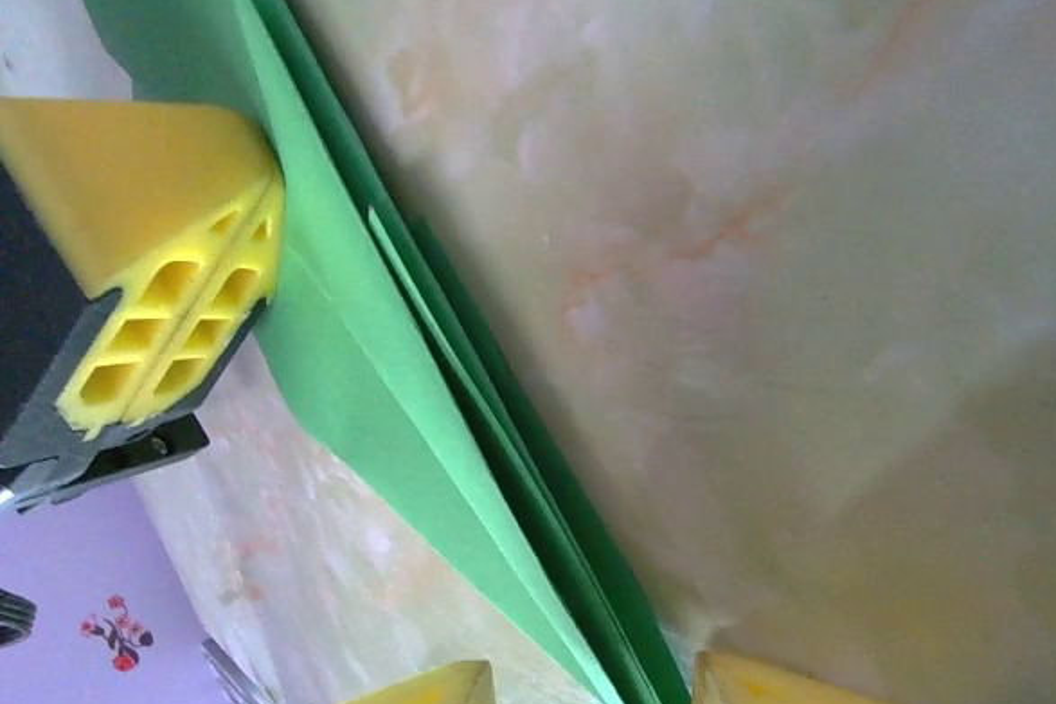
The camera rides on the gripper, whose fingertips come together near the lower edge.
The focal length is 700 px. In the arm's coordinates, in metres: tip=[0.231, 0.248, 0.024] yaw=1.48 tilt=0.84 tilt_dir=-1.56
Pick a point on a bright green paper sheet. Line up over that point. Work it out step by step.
Bright green paper sheet: pixel (409, 398)
Going straight down, the gripper lands at: (645, 648)
Gap right in the picture ≈ -0.053 m
Gap up in the picture ≈ 0.021 m
Picture right, in the arm's axes = (cos(yaw), sin(yaw)) = (cos(1.48), sin(1.48)) = (0.091, 0.996)
Picture up, in the arm's axes = (-sin(yaw), cos(yaw)) = (-0.996, 0.091)
Move = gap right × picture right + gap up × picture up = -0.053 × (0.091, 0.996) + 0.021 × (-0.996, 0.091) = (-0.026, -0.051) m
Goal = tip + move = (0.231, 0.248) + (-0.026, -0.051) = (0.205, 0.197) m
Length of the move = √((-0.026)² + (-0.051)²) = 0.057 m
Lined up to begin with (within 0.02 m)? 0.057 ≥ 0.02, so no
